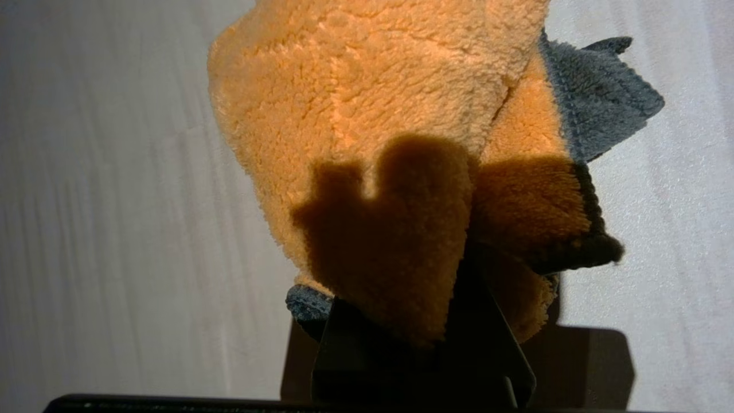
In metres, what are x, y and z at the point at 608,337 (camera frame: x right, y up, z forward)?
(0.080, -0.042, 0.123)

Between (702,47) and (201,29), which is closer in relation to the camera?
(702,47)

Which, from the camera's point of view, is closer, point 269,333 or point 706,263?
point 706,263

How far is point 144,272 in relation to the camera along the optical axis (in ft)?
0.56

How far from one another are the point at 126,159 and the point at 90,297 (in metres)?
0.07

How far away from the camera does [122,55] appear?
173 millimetres

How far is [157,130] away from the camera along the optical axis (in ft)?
0.55

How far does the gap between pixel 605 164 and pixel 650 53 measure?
38mm

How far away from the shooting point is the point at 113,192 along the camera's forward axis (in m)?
0.17

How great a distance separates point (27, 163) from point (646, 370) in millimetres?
285

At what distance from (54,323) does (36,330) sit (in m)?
0.01

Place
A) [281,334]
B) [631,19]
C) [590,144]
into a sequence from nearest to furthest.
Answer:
[590,144], [631,19], [281,334]

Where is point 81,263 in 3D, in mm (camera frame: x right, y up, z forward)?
(-141, -25, 181)

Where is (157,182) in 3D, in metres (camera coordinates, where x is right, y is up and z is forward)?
(-0.096, 0.014, 0.168)

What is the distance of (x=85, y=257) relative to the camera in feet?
0.59

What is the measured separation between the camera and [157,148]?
0.17 meters

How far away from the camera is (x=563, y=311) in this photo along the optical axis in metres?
0.13

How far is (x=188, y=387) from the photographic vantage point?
16.8 centimetres

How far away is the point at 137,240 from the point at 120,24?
0.10 metres

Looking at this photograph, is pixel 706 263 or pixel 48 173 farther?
pixel 48 173

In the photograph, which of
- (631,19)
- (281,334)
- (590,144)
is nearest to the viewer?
(590,144)

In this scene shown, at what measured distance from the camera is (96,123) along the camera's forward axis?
0.18 metres

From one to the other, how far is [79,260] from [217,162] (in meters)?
0.09
